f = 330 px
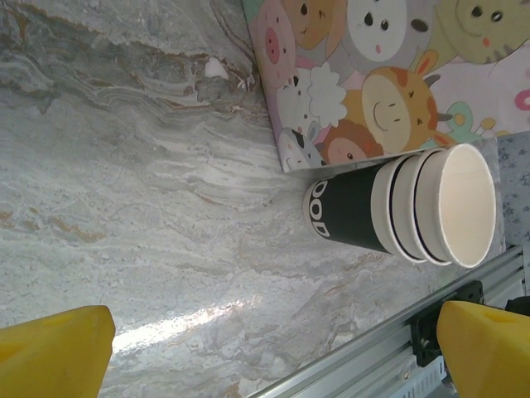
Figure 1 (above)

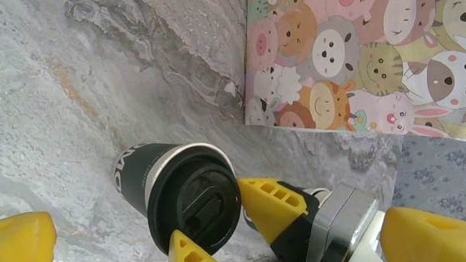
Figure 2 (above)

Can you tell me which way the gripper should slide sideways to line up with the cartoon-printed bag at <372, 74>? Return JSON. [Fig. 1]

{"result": "right"}

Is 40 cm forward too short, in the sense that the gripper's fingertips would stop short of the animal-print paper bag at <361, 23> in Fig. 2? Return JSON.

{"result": false}

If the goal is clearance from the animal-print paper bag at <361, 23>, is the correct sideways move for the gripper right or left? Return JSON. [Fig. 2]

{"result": "left"}

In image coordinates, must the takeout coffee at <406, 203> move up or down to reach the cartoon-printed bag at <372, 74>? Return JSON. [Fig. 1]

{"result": "up"}

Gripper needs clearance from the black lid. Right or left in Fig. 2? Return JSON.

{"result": "right"}

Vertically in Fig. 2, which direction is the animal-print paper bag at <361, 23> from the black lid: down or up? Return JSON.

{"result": "up"}

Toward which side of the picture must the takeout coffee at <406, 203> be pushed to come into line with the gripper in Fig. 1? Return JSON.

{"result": "left"}

